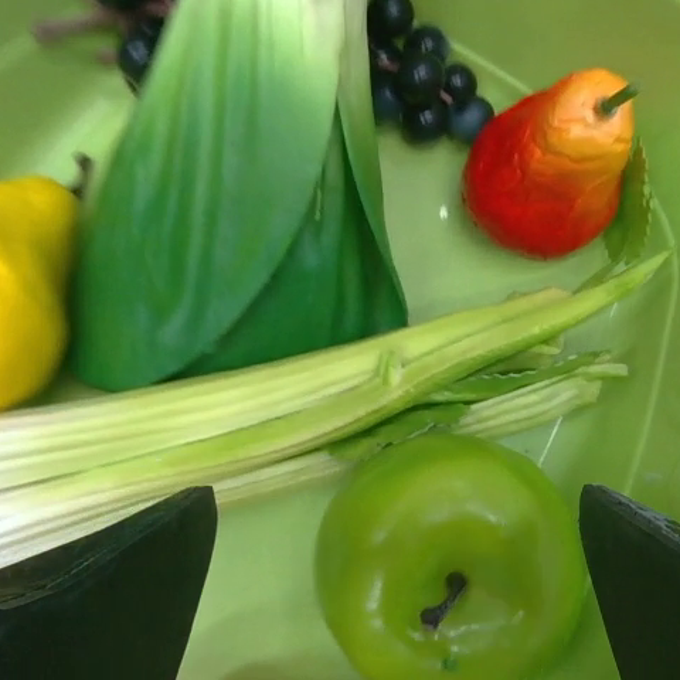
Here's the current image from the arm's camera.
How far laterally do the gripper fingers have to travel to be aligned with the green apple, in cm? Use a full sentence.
The horizontal offset in the image from the tool tip to the green apple is 1.4 centimetres right.
